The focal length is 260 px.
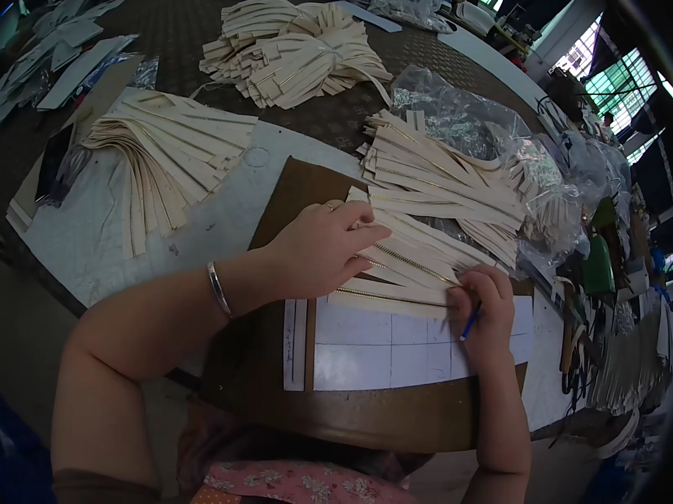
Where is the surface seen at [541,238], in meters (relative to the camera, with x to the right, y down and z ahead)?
(0.440, -0.032, 0.422)

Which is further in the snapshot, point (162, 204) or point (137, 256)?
point (162, 204)

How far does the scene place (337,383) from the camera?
0.245 m

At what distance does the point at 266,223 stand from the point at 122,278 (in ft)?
0.612

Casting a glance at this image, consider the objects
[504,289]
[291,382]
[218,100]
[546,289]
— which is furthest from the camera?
[546,289]

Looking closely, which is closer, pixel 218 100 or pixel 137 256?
pixel 137 256

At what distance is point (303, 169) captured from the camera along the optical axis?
32.0cm

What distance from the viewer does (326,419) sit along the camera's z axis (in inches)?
9.25

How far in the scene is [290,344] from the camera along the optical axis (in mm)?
245

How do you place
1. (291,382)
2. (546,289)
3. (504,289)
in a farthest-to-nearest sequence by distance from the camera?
(546,289) → (504,289) → (291,382)

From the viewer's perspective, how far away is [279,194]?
12.00 inches

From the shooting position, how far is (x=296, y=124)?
355mm

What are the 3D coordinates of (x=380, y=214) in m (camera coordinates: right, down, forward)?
(0.055, -0.047, 0.318)

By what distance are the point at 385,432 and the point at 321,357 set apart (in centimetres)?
12.5

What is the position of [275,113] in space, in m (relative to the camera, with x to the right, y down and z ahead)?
(-0.090, -0.216, 0.352)

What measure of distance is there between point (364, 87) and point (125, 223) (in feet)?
1.525

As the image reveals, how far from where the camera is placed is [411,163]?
1.137 feet

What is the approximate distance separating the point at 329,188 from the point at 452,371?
282 millimetres

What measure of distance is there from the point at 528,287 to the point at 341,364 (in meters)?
0.366

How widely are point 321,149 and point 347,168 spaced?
1.79 inches

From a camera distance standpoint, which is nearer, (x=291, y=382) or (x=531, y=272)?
(x=291, y=382)

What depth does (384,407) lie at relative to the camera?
252mm

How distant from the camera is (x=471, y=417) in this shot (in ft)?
0.886
